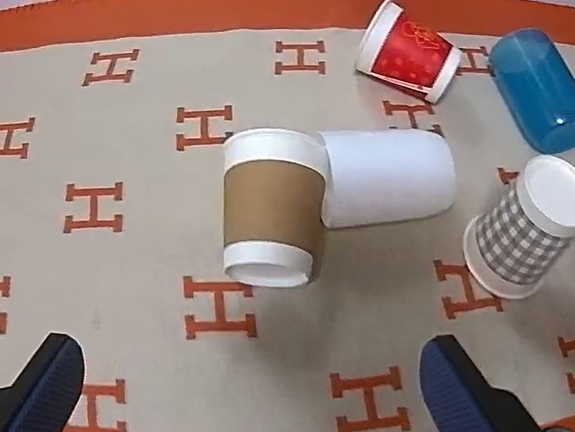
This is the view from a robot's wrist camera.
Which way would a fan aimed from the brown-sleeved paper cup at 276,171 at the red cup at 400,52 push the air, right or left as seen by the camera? Right.
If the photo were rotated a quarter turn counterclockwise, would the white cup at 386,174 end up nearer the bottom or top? Top.
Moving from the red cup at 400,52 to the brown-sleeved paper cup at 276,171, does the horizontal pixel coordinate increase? No.
